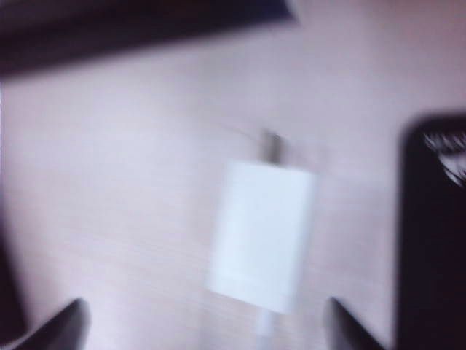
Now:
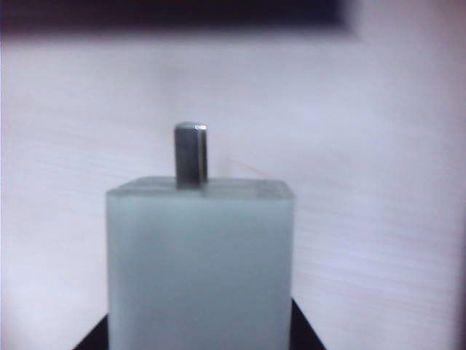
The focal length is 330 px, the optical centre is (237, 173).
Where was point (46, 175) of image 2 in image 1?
[96, 155]
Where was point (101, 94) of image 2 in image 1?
[130, 90]
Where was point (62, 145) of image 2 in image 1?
[106, 131]
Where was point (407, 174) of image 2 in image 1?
[353, 115]
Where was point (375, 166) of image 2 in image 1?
[328, 113]
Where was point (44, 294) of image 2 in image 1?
[96, 248]
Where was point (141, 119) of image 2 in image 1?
[157, 103]
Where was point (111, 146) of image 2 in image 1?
[138, 127]
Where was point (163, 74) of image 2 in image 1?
[170, 68]
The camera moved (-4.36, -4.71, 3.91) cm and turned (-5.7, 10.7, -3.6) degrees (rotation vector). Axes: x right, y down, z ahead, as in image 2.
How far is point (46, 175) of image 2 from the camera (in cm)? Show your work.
Same point in image 1: (96, 155)
Lens distortion: small
Corrected for the turn = (96, 155) rotated by (5.7, -10.7, 3.6) degrees = (16, 106)
Shift in y = 106 − 175 = -69 px
Pixels from centre = 106 − 173 = -67 px
Depth = (focal length × move down − pixels from centre × move ahead) ÷ shift = (330 × (-4.71) − (-67) × 3.91) ÷ (-69) = (-1554.3 − (-261.97)) ÷ (-69) = -1292.33 ÷ (-69) = 18.7 cm
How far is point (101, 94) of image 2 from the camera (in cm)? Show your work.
Same point in image 1: (130, 90)
Lens distortion: small
Corrected for the turn = (130, 90) rotated by (5.7, -10.7, 3.6) degrees = (59, 36)
Shift in y = 36 − 94 = -58 px
Pixels from centre = 36 − 173 = -137 px
Depth = (focal length × move down − pixels from centre × move ahead) ÷ shift = (330 × (-4.71) − (-137) × 3.91) ÷ (-58) = (-1554.3 − (-535.67)) ÷ (-58) = -1018.63 ÷ (-58) = 17.6 cm
